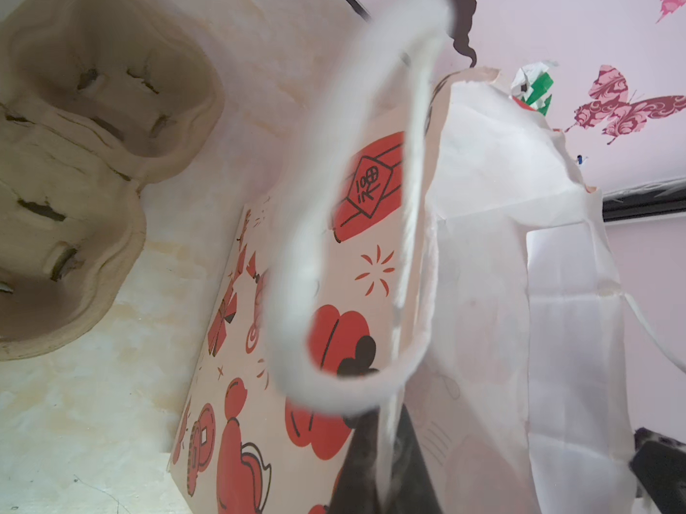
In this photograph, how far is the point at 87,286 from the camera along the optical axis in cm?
20.3

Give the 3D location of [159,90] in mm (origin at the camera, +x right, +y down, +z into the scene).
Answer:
(-141, -122, 266)

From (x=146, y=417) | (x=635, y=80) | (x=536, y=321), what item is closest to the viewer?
(x=536, y=321)

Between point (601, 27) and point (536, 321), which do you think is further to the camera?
point (601, 27)

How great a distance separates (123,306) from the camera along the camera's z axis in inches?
10.55

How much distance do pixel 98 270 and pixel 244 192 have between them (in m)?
0.143

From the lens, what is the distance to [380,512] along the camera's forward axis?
0.063 m

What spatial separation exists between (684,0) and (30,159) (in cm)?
65.4

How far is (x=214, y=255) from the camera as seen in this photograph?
0.306m

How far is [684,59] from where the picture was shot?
393mm

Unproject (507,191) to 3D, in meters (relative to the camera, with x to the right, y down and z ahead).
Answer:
(0.103, -0.038, 0.191)

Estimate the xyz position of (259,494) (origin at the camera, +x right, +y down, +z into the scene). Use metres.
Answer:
(-0.034, 0.094, 0.147)

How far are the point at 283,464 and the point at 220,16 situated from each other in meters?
0.361

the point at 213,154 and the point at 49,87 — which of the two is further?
the point at 213,154

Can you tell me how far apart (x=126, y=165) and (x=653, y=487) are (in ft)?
1.057

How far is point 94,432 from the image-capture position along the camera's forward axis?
0.839ft

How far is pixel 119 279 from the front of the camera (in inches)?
8.19

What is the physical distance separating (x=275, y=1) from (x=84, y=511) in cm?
44.7

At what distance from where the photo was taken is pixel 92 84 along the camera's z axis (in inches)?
9.62

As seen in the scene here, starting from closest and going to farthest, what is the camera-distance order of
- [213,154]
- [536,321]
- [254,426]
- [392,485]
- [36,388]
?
[392,485]
[254,426]
[536,321]
[36,388]
[213,154]

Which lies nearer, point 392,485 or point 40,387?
point 392,485

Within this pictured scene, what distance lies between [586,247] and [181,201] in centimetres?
30.8

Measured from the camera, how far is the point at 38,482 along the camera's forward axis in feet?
0.787
